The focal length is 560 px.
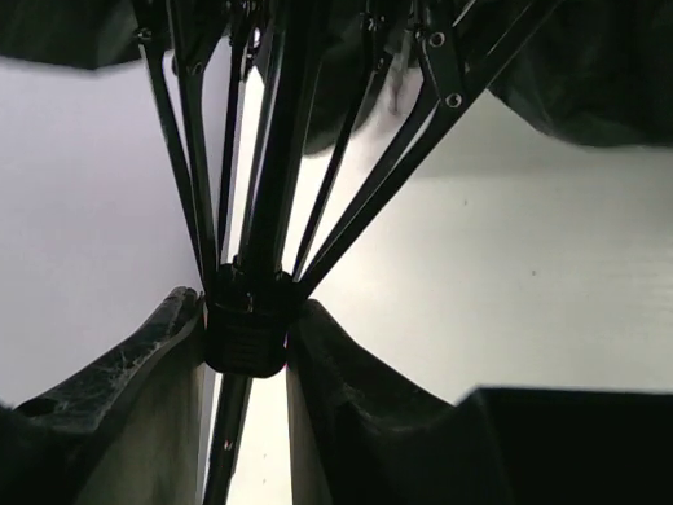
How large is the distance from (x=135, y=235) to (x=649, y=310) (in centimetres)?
54.4

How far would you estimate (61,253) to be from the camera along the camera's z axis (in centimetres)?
60.9

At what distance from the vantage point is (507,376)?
342mm

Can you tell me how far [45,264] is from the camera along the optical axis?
599 millimetres

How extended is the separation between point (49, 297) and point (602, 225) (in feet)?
1.815

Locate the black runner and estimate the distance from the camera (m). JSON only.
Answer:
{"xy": [245, 332], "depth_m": 0.125}

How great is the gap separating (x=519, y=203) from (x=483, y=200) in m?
0.027

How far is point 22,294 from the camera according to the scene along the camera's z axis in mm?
585

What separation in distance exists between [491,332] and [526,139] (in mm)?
118

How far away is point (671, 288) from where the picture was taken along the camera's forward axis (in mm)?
279

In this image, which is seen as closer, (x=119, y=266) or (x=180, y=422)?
(x=180, y=422)

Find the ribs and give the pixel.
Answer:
[322,149]

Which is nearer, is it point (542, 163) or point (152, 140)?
point (542, 163)

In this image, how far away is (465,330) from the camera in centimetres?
37.0

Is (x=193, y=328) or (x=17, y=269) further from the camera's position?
(x=17, y=269)

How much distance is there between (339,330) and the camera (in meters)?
0.114

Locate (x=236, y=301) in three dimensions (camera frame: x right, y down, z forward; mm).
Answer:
(-23, 11, 124)

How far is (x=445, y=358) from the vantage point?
1.248 feet

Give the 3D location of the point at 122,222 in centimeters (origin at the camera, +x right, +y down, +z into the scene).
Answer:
(-26.0, -3.7, 64.9)
